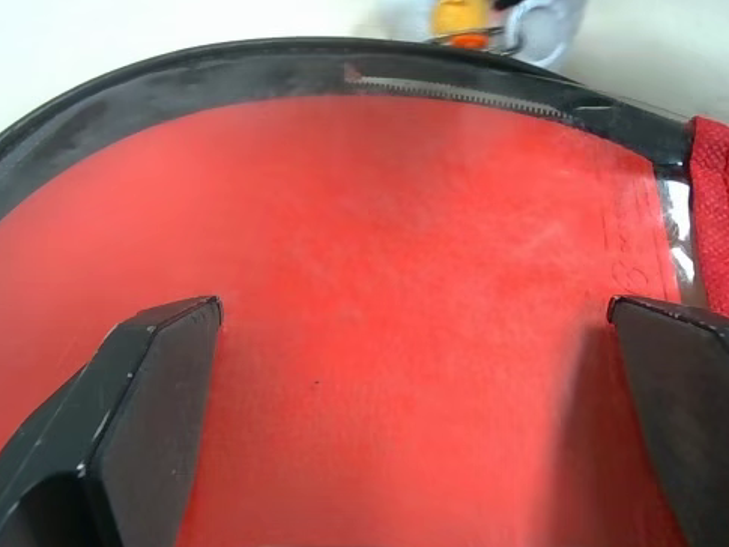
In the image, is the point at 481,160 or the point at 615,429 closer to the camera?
the point at 615,429

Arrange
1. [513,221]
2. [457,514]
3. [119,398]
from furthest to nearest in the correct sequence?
1. [513,221]
2. [457,514]
3. [119,398]

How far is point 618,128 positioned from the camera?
135mm

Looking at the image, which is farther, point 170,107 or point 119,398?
point 170,107

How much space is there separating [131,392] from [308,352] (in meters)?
0.04

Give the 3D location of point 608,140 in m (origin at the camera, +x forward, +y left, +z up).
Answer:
(0.134, -0.056, 0.030)

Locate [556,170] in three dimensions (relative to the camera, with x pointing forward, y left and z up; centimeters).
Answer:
(12.9, -4.2, 2.3)

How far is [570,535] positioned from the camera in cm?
8.5

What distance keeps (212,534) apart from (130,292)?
48 millimetres

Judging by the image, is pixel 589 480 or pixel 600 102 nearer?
pixel 589 480

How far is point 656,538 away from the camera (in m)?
0.08

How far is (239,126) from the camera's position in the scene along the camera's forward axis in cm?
14.0

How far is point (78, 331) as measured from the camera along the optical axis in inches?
4.14

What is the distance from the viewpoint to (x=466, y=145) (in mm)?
135

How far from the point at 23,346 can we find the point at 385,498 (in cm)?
6.7

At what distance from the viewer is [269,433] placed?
3.76 inches

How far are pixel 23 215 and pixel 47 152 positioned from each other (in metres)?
0.02

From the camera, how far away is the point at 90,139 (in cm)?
13.7

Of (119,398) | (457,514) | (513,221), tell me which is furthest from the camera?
(513,221)

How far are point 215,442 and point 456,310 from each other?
48 millimetres

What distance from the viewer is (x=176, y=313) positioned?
8.9cm

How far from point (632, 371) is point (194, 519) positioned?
0.238 ft

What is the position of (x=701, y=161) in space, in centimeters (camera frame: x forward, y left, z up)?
(12.9, -7.5, 2.5)
